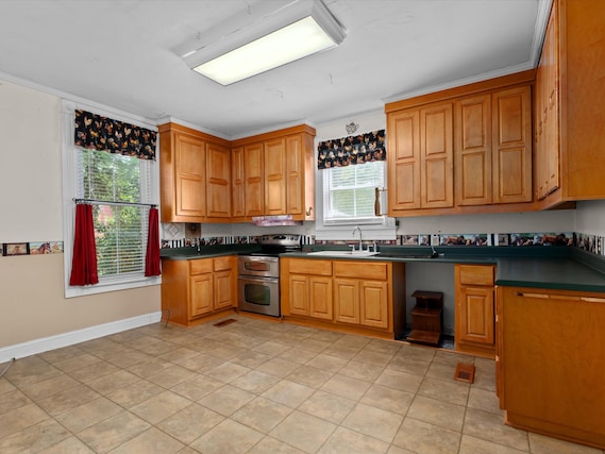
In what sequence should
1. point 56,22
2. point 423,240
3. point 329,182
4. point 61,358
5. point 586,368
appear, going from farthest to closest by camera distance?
point 329,182 > point 423,240 > point 61,358 > point 56,22 > point 586,368

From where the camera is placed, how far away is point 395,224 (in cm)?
407

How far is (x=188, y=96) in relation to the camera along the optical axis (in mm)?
3662

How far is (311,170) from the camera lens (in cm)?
463

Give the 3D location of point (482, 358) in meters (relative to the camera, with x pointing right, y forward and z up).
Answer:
(1.59, 3.06, -1.17)

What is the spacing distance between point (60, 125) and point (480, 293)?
14.5 feet

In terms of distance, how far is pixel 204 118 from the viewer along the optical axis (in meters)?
4.38

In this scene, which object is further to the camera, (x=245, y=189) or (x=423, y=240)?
(x=245, y=189)

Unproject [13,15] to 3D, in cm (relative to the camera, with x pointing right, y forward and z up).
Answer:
(-196, 228, 143)

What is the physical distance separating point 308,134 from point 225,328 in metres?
2.69

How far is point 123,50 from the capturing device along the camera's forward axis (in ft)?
8.98

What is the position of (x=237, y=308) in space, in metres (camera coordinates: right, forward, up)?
(-0.89, 4.68, -1.12)

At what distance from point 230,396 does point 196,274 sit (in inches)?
79.0

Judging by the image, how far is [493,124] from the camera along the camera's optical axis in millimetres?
3286

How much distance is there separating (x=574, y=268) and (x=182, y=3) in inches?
128

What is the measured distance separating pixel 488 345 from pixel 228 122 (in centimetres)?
391

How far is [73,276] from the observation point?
3.51 m

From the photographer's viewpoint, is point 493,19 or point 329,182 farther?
point 329,182

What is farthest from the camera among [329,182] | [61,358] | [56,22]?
[329,182]

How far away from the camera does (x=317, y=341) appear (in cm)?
355

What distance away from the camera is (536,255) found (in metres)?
3.27

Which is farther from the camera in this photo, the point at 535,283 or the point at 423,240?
the point at 423,240

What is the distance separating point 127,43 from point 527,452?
376cm
